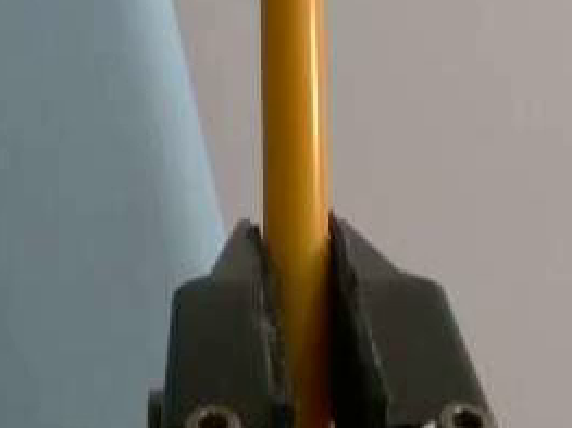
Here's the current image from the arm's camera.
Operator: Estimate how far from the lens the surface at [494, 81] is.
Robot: 72.5 centimetres.
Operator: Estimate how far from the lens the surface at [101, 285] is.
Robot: 50.6 centimetres.
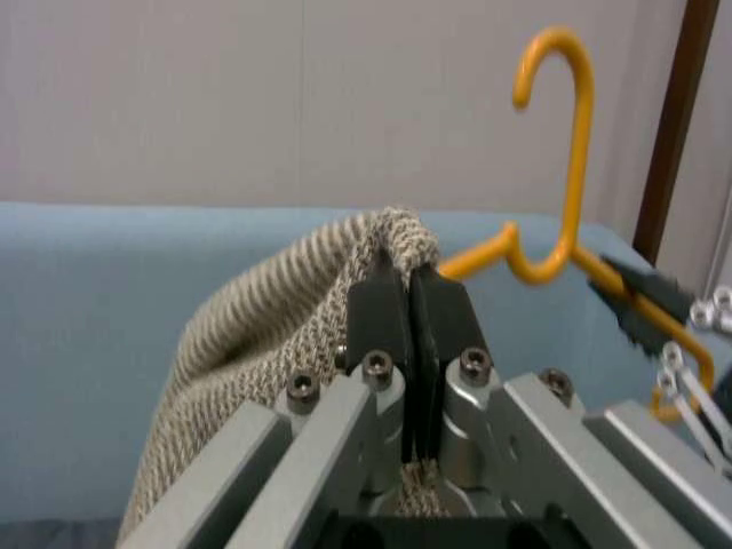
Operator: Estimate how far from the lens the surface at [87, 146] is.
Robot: 63.4 centimetres.
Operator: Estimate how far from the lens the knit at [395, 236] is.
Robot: 14.3 centimetres.
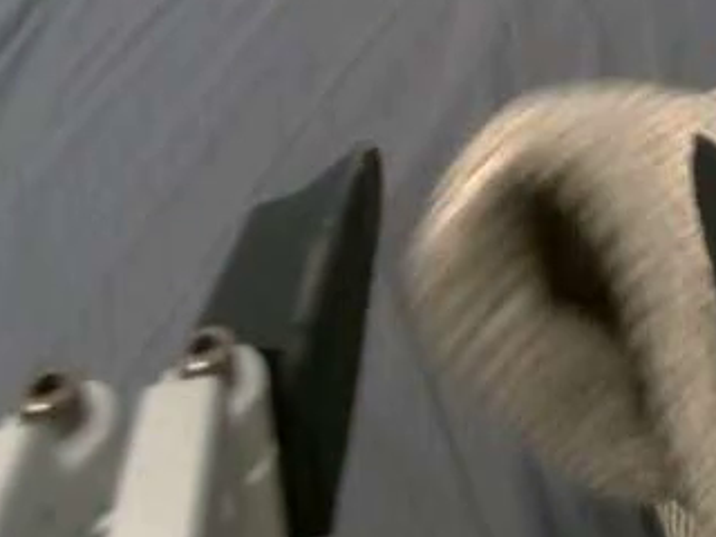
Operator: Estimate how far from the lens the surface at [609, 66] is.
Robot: 39.3 centimetres.
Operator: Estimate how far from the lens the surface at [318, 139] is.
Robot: 40.4 centimetres.
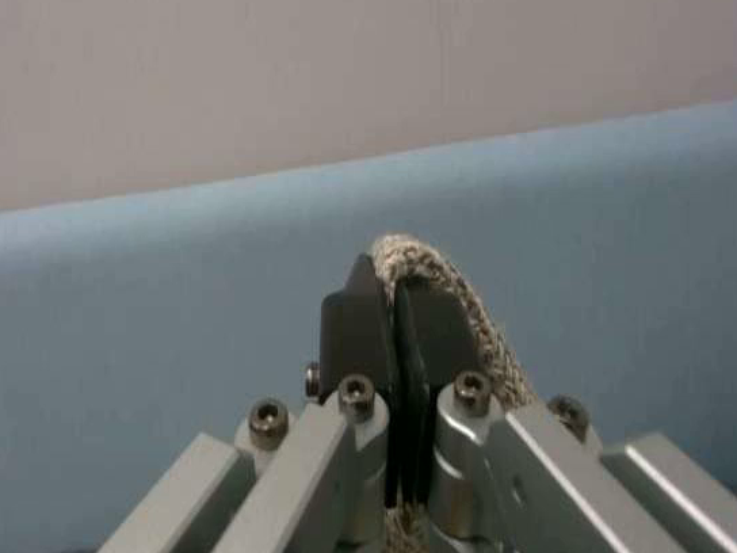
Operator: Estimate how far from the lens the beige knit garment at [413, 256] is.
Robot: 14.0 centimetres.
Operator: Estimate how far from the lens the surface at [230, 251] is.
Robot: 54.4 centimetres.
